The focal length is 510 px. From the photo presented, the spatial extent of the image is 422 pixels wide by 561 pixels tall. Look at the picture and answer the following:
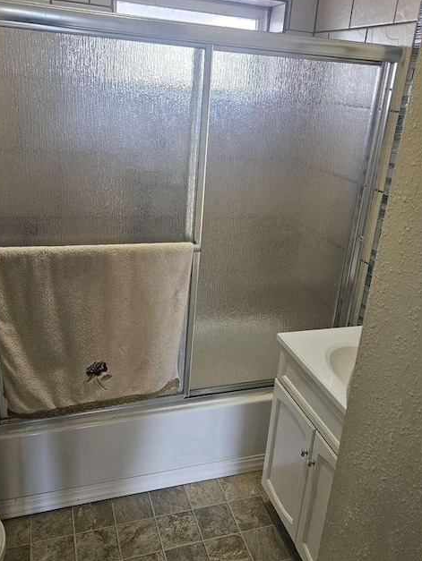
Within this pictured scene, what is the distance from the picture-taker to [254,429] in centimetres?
207

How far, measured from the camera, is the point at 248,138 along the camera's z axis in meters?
1.66

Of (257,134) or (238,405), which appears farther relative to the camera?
(238,405)

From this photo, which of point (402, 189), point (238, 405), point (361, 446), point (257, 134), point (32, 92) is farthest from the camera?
point (238, 405)

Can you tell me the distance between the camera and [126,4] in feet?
7.09

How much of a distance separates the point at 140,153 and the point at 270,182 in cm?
45

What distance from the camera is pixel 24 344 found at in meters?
1.60

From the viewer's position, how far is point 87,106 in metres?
1.47

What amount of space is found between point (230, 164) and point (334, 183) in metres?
0.41

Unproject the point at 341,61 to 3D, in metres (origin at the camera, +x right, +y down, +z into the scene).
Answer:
(0.43, -0.73, 1.68)

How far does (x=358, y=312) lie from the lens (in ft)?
6.55

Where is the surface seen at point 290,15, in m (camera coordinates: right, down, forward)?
(0.34, -1.15, 2.20)

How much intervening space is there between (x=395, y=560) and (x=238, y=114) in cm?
127

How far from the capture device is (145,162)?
1580 millimetres

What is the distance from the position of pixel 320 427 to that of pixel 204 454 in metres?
0.70

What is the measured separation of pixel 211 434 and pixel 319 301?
666 mm

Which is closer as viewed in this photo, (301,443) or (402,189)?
(402,189)

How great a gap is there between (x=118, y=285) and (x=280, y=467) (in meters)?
0.82

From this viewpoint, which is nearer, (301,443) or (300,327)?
(301,443)

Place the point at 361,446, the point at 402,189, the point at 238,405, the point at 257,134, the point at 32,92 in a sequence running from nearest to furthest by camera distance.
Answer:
the point at 402,189, the point at 361,446, the point at 32,92, the point at 257,134, the point at 238,405

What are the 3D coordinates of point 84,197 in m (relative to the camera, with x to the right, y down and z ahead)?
(-0.38, -0.25, 1.56)

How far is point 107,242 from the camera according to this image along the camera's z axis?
1627mm

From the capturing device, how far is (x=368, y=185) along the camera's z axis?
1.85 meters
